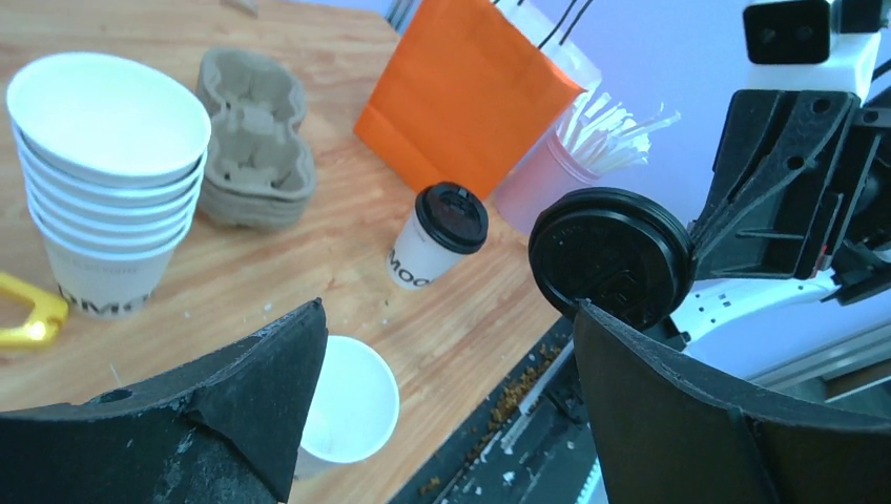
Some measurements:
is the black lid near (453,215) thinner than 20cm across Yes.
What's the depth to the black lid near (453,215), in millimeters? ~486mm.
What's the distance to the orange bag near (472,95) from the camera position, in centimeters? ~55.7cm.
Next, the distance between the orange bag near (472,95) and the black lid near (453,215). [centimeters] ~17.2cm.
